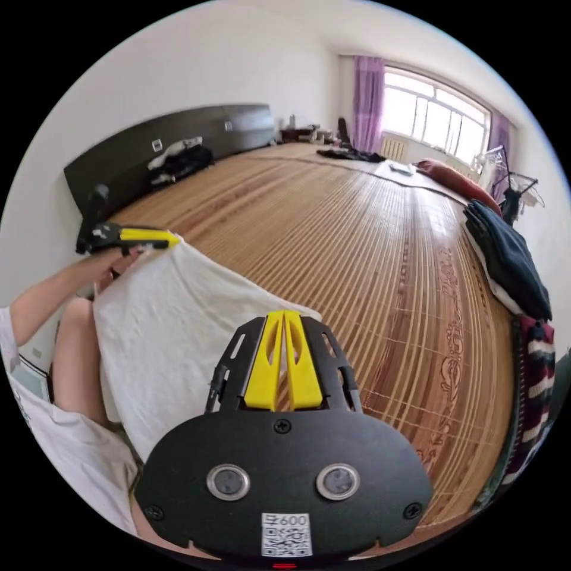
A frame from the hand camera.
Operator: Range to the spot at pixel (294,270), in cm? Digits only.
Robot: 35.3
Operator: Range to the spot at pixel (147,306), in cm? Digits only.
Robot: 28.0
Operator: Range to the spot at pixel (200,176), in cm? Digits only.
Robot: 91.0
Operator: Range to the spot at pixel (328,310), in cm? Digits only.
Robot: 29.2
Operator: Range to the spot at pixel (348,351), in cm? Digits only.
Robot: 24.5
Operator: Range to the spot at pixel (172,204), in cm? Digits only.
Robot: 64.8
